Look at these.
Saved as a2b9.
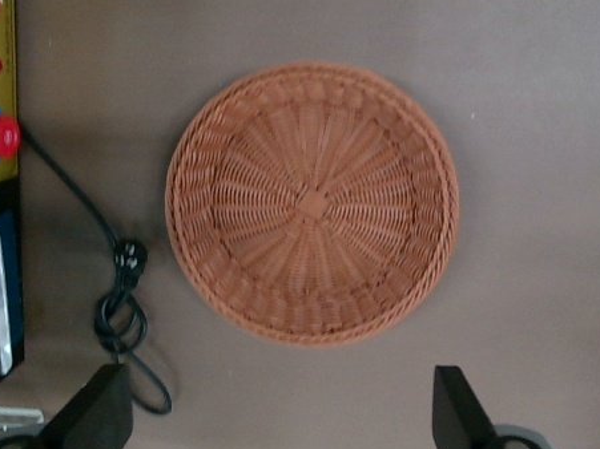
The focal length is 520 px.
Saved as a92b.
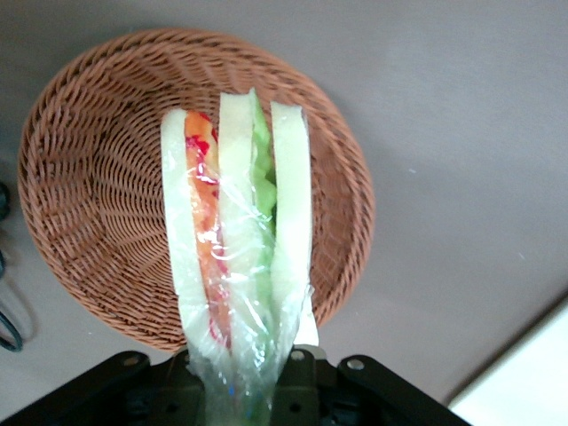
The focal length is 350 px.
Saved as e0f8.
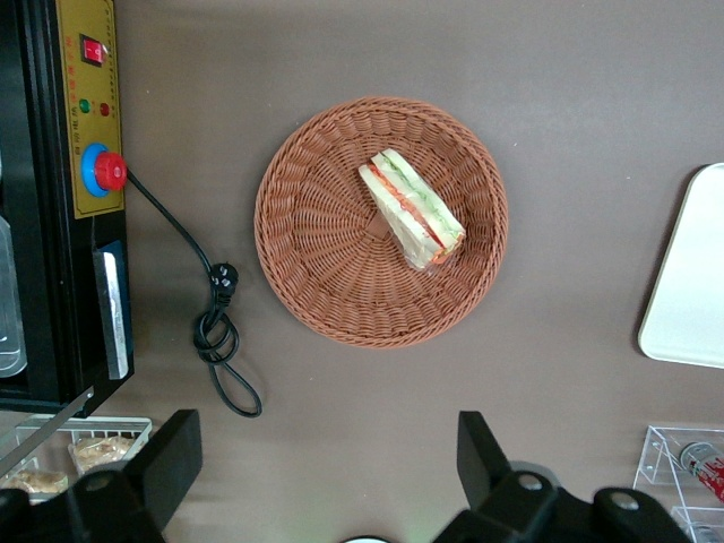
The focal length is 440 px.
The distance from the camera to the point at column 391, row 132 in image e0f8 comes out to 51.6 centimetres.
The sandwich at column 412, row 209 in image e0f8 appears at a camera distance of 45.9 centimetres.
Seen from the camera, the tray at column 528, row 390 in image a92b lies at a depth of 41.2 centimetres.
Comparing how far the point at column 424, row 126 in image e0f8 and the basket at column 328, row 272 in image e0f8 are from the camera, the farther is the basket at column 328, row 272 in image e0f8.
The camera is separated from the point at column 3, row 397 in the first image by 66.3 centimetres.
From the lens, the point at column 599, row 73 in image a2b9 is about 51.0 centimetres away.
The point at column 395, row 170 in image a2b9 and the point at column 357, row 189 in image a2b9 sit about 4.5 centimetres from each other.
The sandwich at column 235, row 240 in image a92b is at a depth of 11.0 centimetres.
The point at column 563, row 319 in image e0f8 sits 59.5 centimetres from the camera.
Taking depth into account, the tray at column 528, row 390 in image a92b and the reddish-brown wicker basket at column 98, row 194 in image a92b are 52.9 centimetres apart.
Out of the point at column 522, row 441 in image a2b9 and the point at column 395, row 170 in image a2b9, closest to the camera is the point at column 522, row 441 in image a2b9.
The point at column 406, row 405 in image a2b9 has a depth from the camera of 63.2 centimetres.
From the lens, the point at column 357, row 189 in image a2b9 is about 54.5 centimetres away.
